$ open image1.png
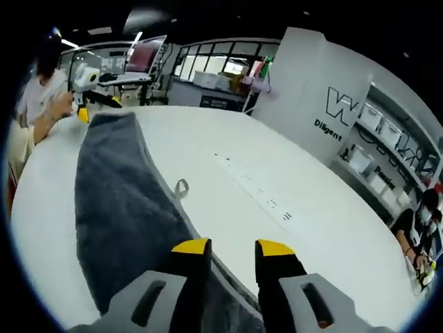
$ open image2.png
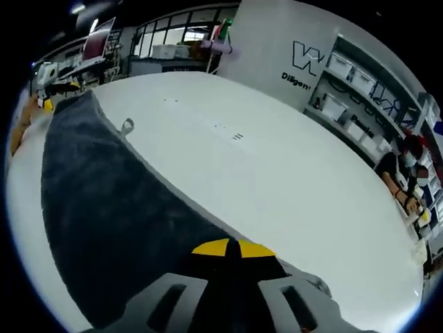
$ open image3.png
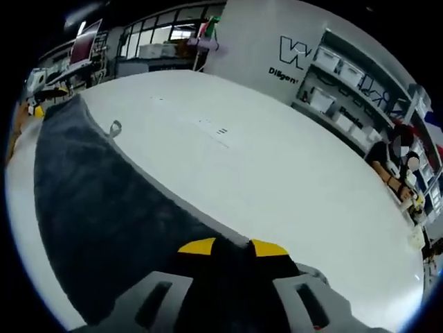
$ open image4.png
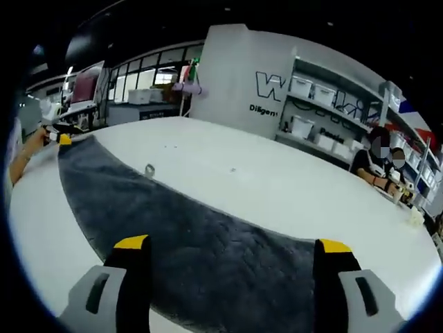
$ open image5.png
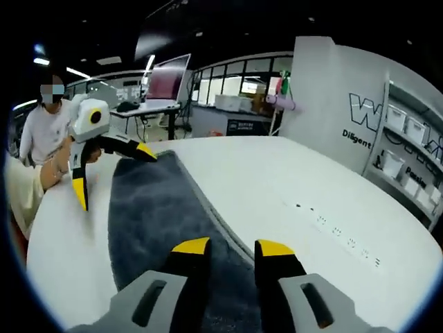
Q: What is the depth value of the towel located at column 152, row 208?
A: 19.7 cm
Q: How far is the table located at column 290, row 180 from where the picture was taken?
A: 37.6 cm
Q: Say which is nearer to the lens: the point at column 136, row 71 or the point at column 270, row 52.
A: The point at column 270, row 52
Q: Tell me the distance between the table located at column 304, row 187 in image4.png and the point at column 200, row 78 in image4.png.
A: 279.6 cm
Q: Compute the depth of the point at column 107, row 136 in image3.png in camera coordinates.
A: 17.1 cm
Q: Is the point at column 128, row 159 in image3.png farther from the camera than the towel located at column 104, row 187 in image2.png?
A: Yes
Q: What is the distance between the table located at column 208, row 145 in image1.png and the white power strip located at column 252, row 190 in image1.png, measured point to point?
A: 18.3 cm
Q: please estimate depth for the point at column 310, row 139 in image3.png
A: 39.5 cm
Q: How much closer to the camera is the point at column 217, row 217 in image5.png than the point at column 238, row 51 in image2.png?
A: 166.2 cm
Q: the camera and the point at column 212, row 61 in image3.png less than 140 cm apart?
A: No
